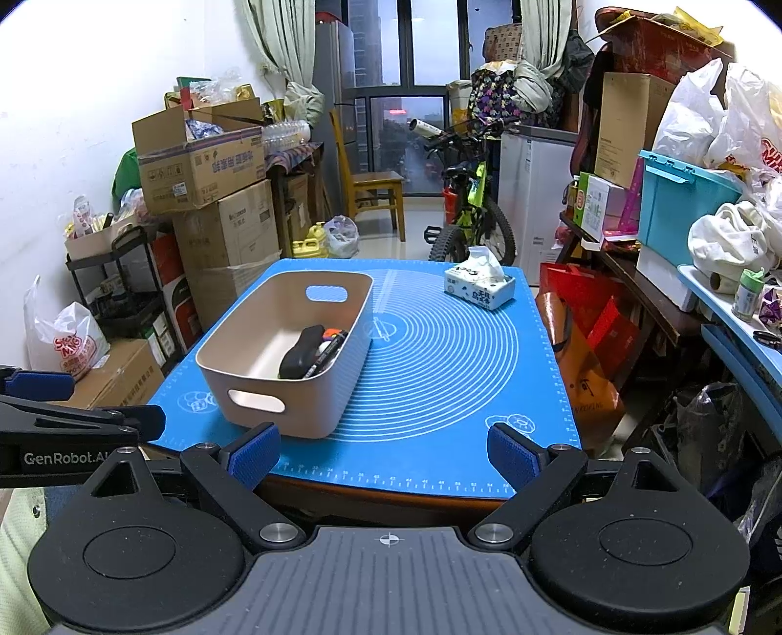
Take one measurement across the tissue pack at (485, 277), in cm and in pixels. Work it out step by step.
Actual size ≈ 10.6 cm
Opposite edges: (464, 298), (499, 264)
Size in pixels = √((499 − 464)² + (298 − 264)²) = 49 px
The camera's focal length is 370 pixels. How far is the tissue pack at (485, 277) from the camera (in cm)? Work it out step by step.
Distance from the camera = focal length × actual size ÷ size in pixels = 370 × 10.6 ÷ 49 = 80.0 cm
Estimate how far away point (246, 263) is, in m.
1.335
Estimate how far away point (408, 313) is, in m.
0.746
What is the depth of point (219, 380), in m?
0.427
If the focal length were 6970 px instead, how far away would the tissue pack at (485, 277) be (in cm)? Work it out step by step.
Distance from the camera = focal length × actual size ÷ size in pixels = 6970 × 10.6 ÷ 49 = 1507.8 cm
